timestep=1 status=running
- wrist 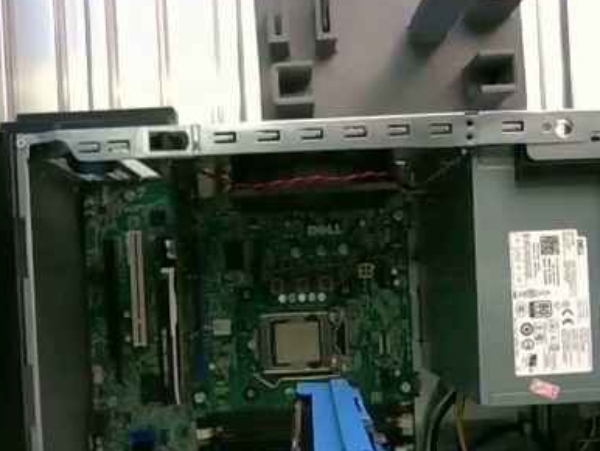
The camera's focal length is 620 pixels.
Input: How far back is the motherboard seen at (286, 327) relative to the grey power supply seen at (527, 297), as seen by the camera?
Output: 13.1 centimeters
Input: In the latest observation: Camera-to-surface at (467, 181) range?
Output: 34.1 centimeters
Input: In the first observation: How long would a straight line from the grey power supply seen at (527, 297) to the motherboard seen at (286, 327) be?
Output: 19.0 centimeters
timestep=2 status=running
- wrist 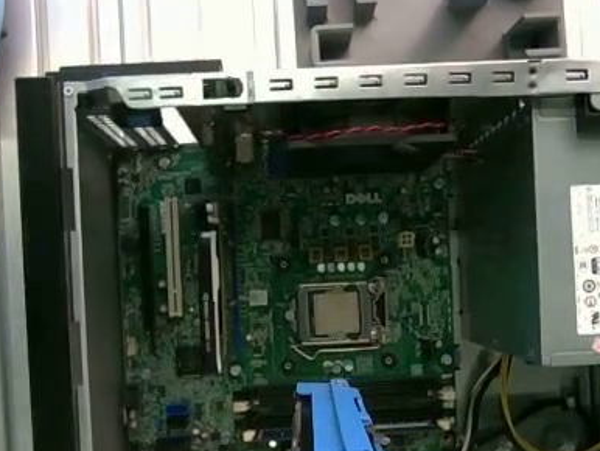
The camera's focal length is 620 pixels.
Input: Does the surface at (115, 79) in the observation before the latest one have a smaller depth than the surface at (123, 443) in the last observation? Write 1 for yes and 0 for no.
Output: 0
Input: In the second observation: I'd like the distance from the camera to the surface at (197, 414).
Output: 44.1 centimeters
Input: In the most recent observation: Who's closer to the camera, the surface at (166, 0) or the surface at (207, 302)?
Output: the surface at (207, 302)
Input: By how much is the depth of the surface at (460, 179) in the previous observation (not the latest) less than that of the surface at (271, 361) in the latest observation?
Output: 9.2 centimeters
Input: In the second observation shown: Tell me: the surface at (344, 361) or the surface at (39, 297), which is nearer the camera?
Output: the surface at (39, 297)
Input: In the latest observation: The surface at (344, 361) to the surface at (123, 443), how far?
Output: 16.8 centimeters
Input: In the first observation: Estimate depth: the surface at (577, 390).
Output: 32.2 centimeters
